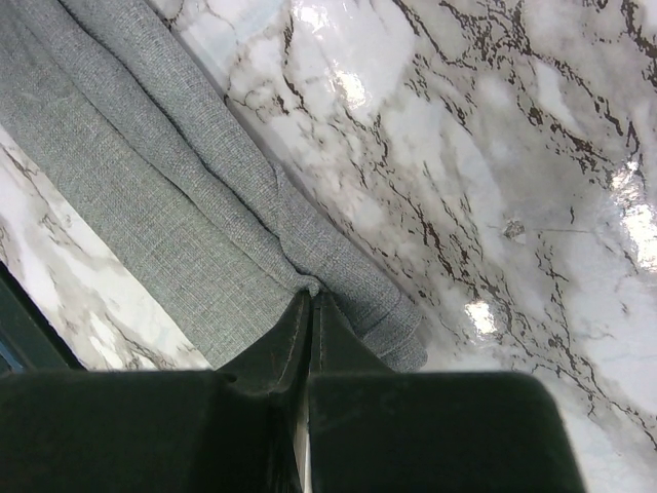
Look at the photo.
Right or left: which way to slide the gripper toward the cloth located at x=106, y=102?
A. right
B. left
B. left
